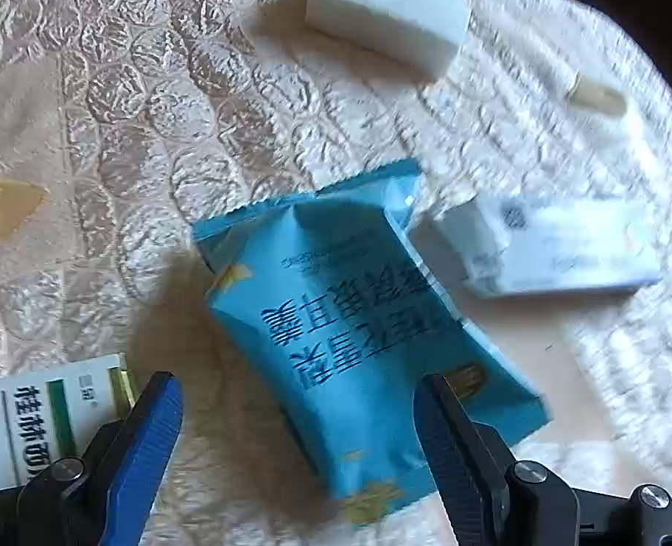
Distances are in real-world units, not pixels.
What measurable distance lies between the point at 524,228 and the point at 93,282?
0.583 ft

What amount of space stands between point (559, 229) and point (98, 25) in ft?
0.888

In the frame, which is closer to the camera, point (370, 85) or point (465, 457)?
point (465, 457)

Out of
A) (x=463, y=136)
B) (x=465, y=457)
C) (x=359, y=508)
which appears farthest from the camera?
(x=463, y=136)

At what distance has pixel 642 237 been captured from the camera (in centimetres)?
19.9

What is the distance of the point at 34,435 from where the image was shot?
0.107 m

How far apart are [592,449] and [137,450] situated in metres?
0.178

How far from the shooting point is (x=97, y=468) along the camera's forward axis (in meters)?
0.073

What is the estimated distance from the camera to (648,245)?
198mm

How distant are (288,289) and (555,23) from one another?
336mm

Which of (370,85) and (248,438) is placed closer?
(248,438)

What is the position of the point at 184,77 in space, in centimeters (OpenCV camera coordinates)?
(-7.6, -10.1, 20.8)

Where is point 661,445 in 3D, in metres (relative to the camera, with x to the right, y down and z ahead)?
(0.160, 0.082, 0.167)

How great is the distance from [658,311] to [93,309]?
10.98 inches

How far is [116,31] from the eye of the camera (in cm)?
21.2

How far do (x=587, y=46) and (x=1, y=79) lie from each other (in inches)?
16.55

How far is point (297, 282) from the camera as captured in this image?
0.139 meters

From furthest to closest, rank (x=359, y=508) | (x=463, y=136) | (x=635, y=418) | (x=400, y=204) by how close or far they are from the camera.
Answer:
(x=463, y=136)
(x=635, y=418)
(x=400, y=204)
(x=359, y=508)

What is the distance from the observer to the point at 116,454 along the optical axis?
0.253 feet

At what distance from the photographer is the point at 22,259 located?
155mm

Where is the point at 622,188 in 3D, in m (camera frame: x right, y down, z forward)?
(0.180, -0.052, 0.240)

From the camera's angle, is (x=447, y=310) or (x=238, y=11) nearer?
(x=447, y=310)

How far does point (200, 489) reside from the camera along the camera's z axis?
0.446ft
